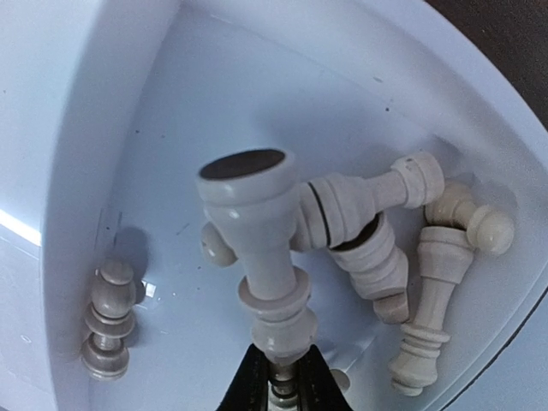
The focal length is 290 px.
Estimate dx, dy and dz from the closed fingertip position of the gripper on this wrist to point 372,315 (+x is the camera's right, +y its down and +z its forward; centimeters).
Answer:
(3.1, -1.5, 0.1)

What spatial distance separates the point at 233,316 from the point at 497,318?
77 mm

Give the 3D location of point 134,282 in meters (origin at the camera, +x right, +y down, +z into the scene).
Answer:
(-0.041, 0.023, 0.075)

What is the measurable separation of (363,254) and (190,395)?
0.09 m

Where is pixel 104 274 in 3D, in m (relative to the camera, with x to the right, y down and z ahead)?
(-0.043, 0.018, 0.063)

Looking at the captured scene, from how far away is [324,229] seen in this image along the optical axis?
0.197 ft

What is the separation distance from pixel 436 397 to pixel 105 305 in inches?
3.79

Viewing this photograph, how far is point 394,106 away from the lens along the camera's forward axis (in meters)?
0.07

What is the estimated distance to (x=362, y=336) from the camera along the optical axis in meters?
0.10

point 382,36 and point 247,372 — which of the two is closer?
point 382,36

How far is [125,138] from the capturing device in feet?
0.20

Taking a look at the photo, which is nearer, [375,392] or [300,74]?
[300,74]

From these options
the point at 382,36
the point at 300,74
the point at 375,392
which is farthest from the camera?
the point at 375,392

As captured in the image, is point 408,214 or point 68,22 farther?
point 408,214

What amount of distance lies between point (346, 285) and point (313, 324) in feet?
0.09

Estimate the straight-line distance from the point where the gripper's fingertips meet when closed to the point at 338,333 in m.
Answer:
0.02

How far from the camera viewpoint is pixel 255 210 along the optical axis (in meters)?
0.04

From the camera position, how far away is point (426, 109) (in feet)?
0.18

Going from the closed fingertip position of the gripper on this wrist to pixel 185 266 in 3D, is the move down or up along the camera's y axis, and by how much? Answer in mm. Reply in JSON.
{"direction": "up", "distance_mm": 37}

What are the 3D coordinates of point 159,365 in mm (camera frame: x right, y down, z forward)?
(-43, 59, 89)

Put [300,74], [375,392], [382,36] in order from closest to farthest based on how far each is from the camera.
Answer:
1. [382,36]
2. [300,74]
3. [375,392]

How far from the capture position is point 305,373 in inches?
2.93

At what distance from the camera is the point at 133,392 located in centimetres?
9.4

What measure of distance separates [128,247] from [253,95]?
2.00 inches

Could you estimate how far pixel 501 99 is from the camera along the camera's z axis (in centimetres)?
3.2

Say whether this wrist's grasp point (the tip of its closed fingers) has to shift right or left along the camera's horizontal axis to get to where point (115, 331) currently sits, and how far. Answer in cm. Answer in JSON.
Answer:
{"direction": "left", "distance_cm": 4.6}

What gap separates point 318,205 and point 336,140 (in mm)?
20
